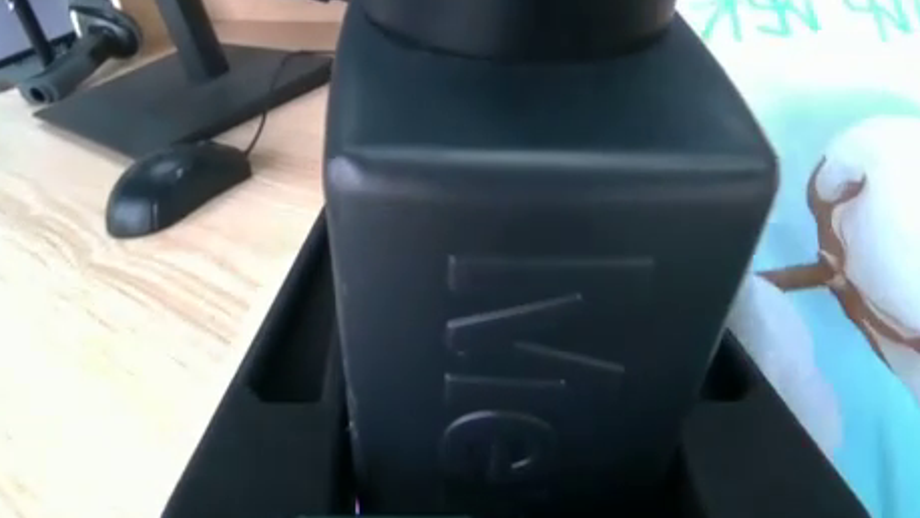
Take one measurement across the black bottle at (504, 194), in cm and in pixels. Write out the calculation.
Actual span ≈ 3.6 cm
Edges: (328, 194), (772, 194)
Span in the image = 772 - 328 = 444 px
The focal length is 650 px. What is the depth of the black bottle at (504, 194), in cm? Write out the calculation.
Distance = focal length × actual span / span in the image = 650 × 3.6 / 444 = 5.3 cm
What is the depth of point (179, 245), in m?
0.36
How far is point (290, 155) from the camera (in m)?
0.44
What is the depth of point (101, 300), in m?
0.32
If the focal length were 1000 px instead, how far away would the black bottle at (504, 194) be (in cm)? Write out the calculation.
Distance = focal length × actual span / span in the image = 1000 × 3.6 / 444 = 8.1 cm
